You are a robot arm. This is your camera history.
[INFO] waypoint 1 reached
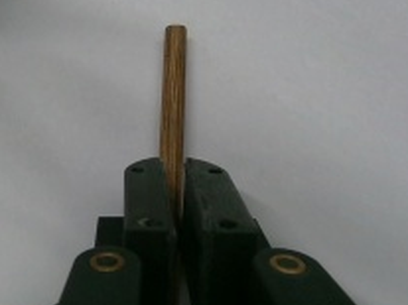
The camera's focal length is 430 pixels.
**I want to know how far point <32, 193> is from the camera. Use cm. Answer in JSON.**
{"estimate_cm": 11.2}

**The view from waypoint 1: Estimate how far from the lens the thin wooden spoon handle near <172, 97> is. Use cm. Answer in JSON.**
{"estimate_cm": 12.8}

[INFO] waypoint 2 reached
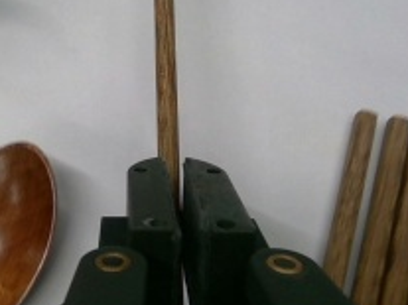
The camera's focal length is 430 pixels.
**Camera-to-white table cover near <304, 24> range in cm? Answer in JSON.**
{"estimate_cm": 18.6}

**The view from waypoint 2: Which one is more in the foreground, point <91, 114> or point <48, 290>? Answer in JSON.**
{"estimate": "point <48, 290>"}

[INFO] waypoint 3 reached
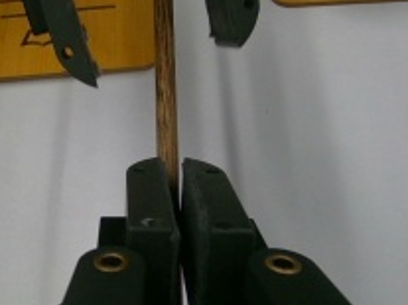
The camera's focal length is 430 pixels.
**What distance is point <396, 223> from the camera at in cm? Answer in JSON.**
{"estimate_cm": 24.1}

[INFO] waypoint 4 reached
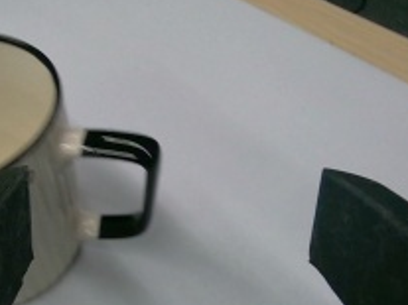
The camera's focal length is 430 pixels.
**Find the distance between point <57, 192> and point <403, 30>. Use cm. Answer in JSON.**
{"estimate_cm": 175.5}

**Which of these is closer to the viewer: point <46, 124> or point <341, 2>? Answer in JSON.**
{"estimate": "point <46, 124>"}

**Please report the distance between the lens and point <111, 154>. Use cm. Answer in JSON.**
{"estimate_cm": 15.2}

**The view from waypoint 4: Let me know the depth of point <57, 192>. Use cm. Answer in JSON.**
{"estimate_cm": 16.0}

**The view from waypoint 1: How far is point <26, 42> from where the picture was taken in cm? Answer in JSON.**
{"estimate_cm": 13.2}

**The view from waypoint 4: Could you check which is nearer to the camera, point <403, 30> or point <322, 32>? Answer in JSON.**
{"estimate": "point <322, 32>"}

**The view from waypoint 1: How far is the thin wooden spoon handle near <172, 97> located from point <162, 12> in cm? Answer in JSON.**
{"estimate_cm": 3.6}

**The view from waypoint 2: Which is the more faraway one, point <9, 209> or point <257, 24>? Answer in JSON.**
{"estimate": "point <257, 24>"}

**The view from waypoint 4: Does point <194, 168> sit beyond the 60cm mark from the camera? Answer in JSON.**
{"estimate": false}

